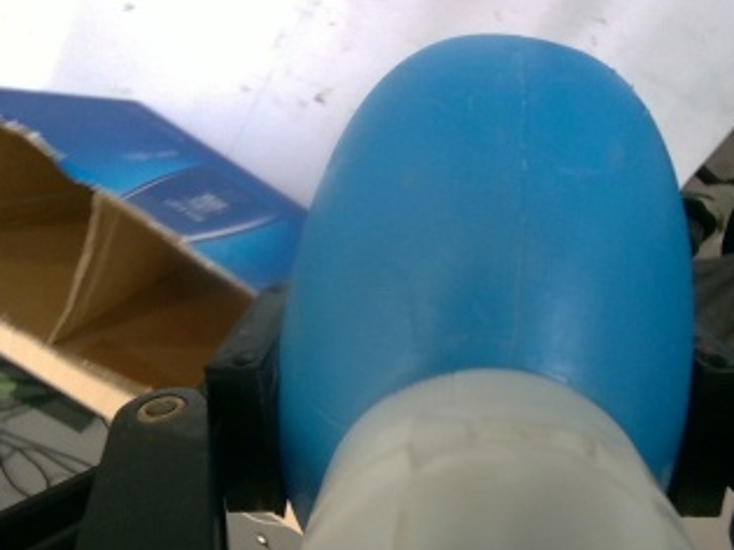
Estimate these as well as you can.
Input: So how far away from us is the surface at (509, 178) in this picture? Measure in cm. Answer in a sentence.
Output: Seen from the camera, the surface at (509, 178) lies at a depth of 6.4 centimetres.
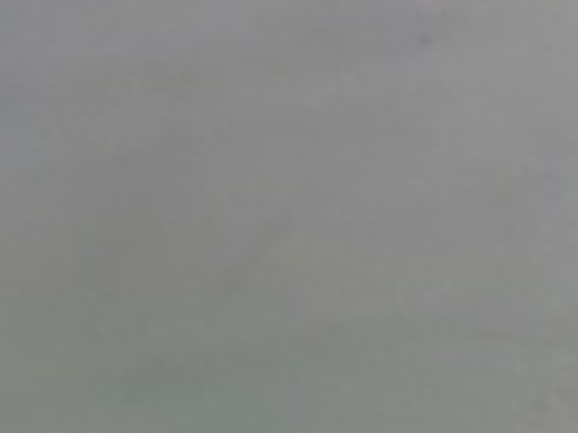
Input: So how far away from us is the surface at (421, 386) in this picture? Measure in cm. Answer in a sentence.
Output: Seen from the camera, the surface at (421, 386) lies at a depth of 19.6 centimetres.
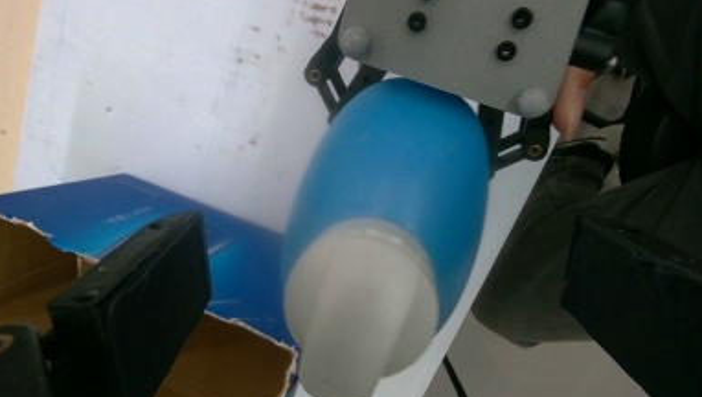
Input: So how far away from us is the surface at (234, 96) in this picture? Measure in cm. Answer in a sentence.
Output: Seen from the camera, the surface at (234, 96) lies at a depth of 38.2 centimetres.
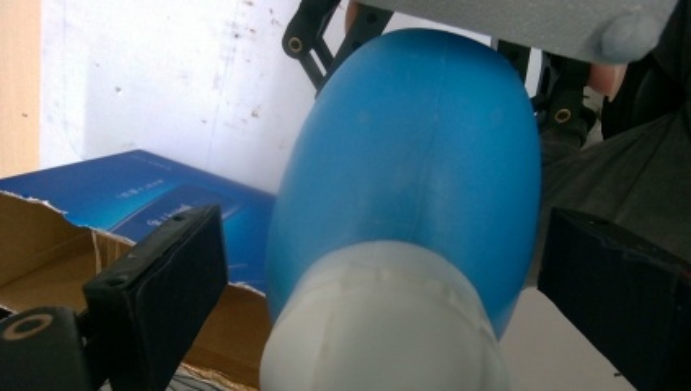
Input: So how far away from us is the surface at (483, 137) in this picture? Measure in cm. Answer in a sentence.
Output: Seen from the camera, the surface at (483, 137) lies at a depth of 8.0 centimetres.
